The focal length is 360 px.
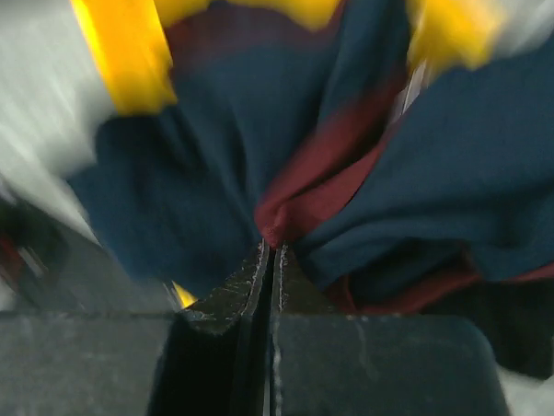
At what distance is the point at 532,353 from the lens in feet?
0.683

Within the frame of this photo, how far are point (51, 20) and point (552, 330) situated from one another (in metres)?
0.611

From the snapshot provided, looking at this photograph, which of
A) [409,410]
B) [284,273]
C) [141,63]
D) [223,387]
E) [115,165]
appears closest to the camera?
[409,410]

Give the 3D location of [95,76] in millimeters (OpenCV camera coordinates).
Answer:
(-212, -153, 423)

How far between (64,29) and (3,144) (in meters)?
0.171

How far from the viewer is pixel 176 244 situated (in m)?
0.206

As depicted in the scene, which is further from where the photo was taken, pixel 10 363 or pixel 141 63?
pixel 141 63

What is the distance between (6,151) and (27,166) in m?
0.050

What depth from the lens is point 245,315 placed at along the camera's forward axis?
7.5cm

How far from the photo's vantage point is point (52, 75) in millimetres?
456

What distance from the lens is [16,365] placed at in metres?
0.032

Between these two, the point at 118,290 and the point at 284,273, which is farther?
the point at 118,290

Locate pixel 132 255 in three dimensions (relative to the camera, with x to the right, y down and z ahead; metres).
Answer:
(-0.083, 0.027, 0.209)

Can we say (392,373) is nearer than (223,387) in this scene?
Yes

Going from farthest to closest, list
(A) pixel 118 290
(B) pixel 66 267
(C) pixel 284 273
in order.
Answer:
1. (B) pixel 66 267
2. (A) pixel 118 290
3. (C) pixel 284 273

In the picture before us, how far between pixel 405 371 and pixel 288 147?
0.166 metres

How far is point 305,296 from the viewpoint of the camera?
0.087m

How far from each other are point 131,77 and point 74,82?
24.7 cm

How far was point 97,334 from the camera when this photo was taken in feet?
0.109

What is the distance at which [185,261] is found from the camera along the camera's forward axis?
20.4 cm

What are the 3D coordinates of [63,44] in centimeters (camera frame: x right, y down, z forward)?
(-26.9, -20.5, 45.5)

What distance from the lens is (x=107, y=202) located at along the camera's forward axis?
21.4cm

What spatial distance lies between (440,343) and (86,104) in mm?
478
